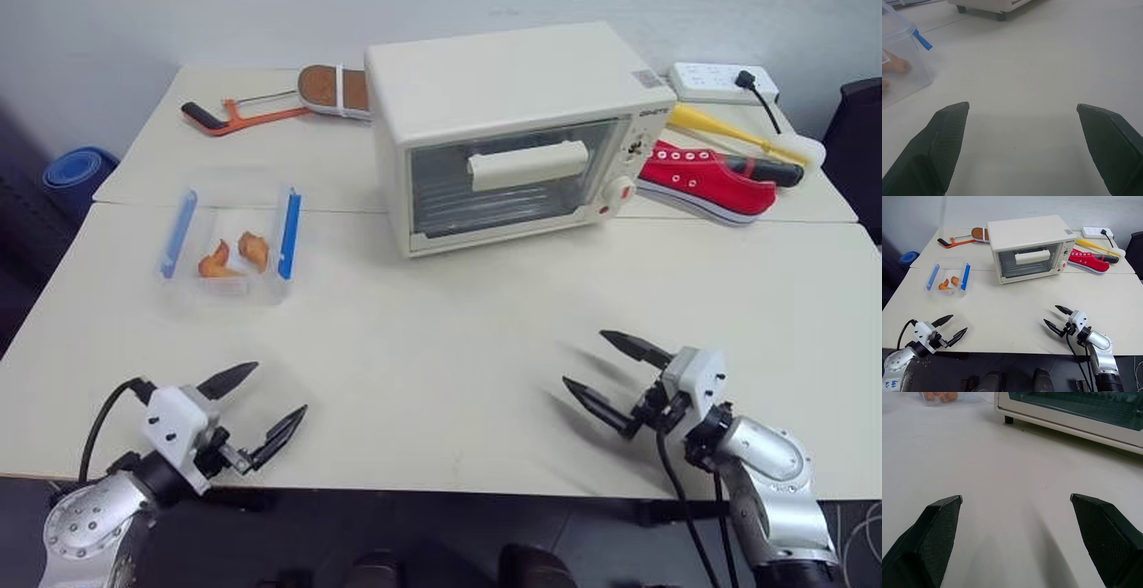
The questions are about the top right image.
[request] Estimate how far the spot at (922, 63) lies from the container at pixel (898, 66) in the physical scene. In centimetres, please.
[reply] 2.3 cm
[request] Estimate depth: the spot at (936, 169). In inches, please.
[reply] 2.4 in
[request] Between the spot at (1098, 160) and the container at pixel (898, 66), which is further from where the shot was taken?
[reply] the container at pixel (898, 66)
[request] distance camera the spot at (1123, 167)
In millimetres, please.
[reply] 61 mm
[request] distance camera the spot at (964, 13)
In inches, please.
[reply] 14.5 in
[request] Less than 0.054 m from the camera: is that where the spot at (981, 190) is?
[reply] nope
